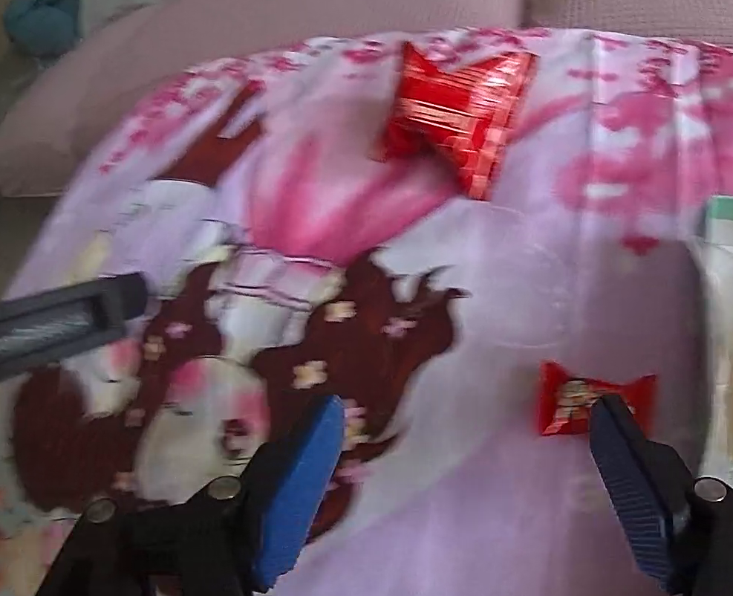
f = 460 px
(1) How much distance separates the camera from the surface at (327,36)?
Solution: ~37.0 centimetres.
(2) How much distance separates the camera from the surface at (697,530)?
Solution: ~5.9 centimetres.
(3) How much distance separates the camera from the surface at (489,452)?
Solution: ~15.4 centimetres.
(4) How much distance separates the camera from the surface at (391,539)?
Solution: ~15.2 centimetres.
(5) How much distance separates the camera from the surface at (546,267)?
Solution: ~17.8 centimetres.
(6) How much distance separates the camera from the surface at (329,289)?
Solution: ~21.4 centimetres.
